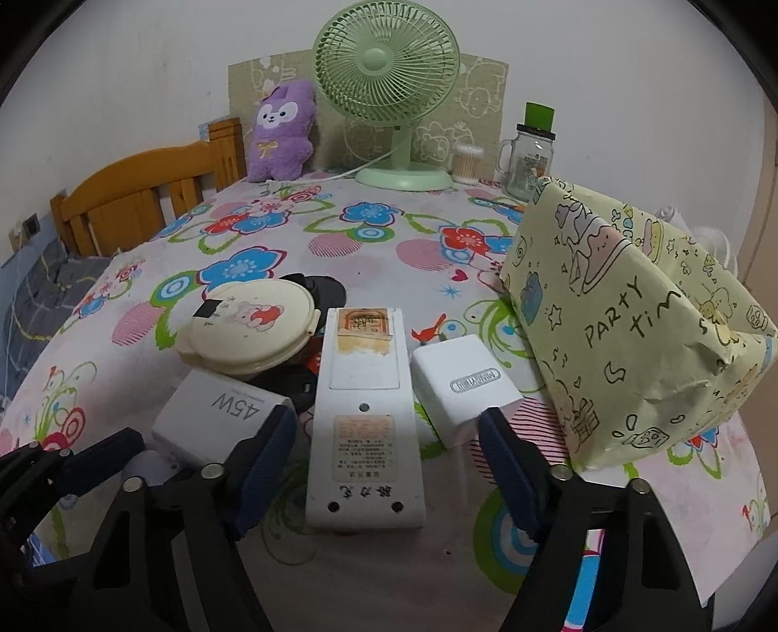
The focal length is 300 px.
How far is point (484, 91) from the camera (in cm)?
43.4
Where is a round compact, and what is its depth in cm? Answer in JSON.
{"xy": [247, 327], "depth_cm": 14.4}
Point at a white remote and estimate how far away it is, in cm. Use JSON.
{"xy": [365, 462], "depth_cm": 10.7}
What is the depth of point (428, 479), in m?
0.12
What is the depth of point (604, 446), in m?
0.10
